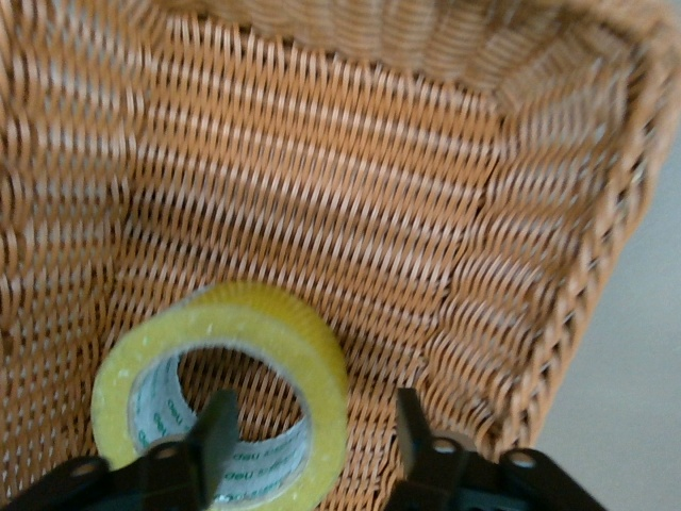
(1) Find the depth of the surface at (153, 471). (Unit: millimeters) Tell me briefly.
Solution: The depth of the surface at (153, 471) is 104 mm.
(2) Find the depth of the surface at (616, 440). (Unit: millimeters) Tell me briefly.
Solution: The depth of the surface at (616, 440) is 228 mm.
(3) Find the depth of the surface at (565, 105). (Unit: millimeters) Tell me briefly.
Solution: The depth of the surface at (565, 105) is 167 mm.
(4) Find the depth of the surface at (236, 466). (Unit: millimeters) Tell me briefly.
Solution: The depth of the surface at (236, 466) is 212 mm.
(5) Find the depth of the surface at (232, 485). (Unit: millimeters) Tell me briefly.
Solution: The depth of the surface at (232, 485) is 197 mm.
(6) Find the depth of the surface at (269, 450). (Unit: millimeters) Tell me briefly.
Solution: The depth of the surface at (269, 450) is 221 mm.
